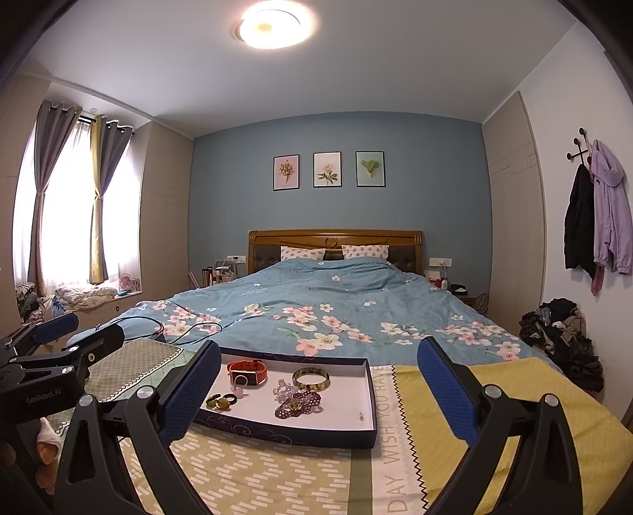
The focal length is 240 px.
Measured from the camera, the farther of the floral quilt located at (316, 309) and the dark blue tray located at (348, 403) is the floral quilt.
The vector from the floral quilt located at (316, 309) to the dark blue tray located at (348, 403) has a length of 69 centimetres.
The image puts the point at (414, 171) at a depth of 223 centimetres.
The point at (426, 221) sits 227 centimetres from the camera.
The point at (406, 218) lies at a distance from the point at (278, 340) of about 207 centimetres.
